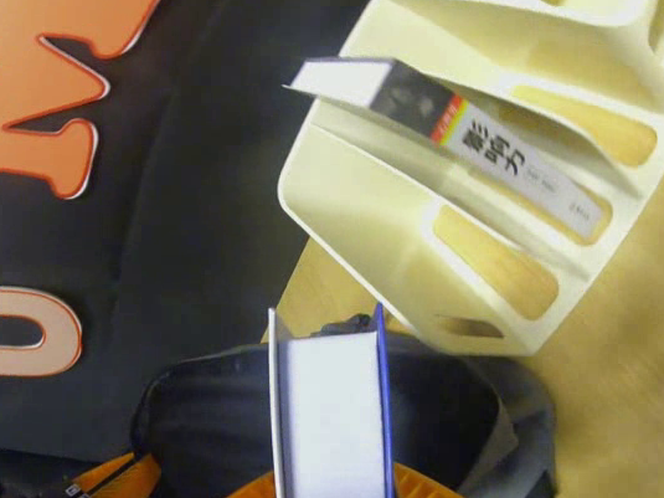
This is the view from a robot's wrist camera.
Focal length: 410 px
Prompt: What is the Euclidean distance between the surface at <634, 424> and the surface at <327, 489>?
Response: around 275 millimeters

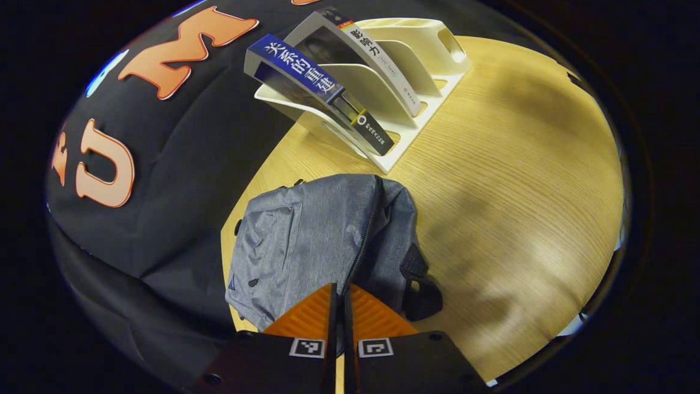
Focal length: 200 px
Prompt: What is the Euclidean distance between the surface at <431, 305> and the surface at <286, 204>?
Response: around 279 millimeters

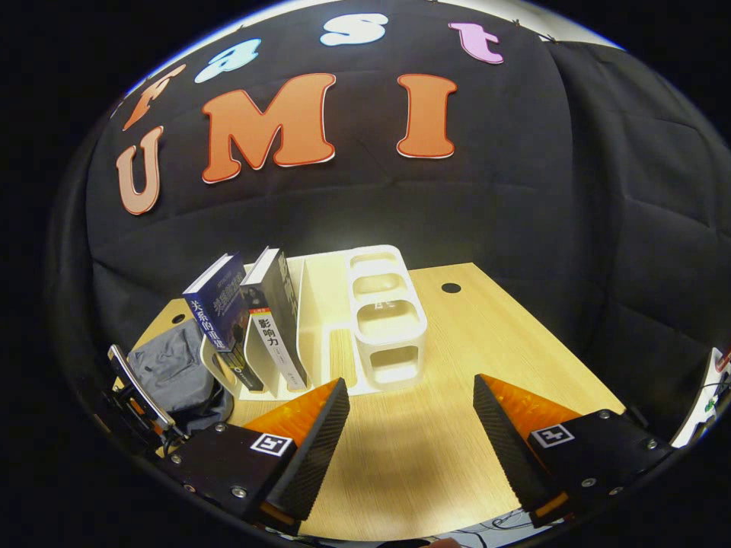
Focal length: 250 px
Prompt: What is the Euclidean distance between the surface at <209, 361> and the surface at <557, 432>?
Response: around 414 millimeters

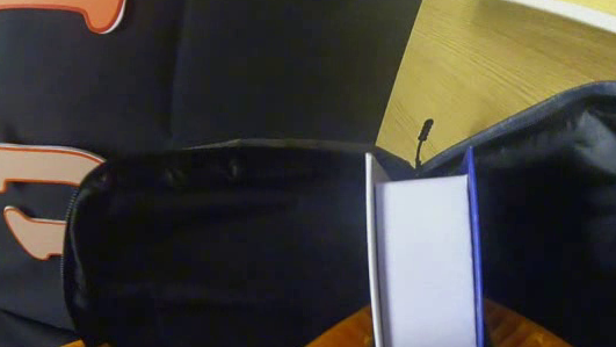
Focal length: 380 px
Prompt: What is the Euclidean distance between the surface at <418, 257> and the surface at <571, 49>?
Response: around 242 millimeters

